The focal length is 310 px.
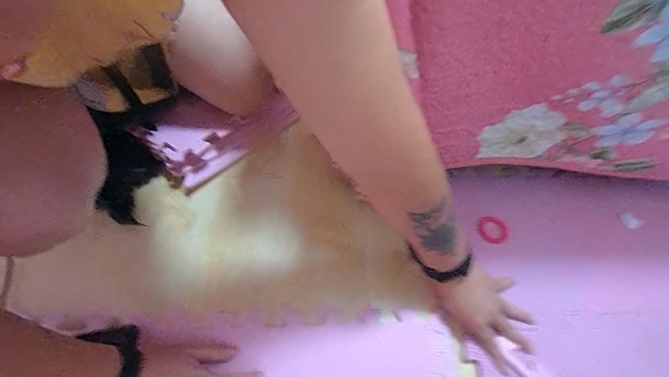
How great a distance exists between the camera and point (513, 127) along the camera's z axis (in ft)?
1.57

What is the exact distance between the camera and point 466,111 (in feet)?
1.44

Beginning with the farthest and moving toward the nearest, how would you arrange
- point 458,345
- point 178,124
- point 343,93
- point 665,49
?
point 178,124 → point 458,345 → point 665,49 → point 343,93

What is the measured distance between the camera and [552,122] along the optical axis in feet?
1.50

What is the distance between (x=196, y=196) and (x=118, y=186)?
0.12 metres

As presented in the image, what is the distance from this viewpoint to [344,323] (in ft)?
1.54

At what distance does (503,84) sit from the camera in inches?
16.00

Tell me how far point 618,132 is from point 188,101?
0.69 meters

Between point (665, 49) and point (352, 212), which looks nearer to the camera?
point (665, 49)

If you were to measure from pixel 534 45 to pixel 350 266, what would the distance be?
15.43 inches

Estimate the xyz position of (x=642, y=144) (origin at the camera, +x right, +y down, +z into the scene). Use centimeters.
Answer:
(45.8, -6.6, 46.0)

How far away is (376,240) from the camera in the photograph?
530mm

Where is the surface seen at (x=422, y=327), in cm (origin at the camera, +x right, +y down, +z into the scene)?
(13.1, 20.9, 46.4)

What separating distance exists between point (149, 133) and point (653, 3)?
686 mm

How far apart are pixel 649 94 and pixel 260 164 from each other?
1.906 feet

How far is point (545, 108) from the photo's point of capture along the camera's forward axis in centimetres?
43.5

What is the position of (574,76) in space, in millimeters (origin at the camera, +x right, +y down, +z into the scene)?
(292, -136, 376)

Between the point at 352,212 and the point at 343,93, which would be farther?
the point at 352,212

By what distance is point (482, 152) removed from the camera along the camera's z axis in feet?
1.72

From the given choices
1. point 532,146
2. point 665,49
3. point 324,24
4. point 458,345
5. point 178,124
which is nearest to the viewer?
point 324,24

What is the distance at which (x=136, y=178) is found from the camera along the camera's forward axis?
554mm

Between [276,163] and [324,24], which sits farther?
[276,163]

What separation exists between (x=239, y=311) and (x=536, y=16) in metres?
0.53
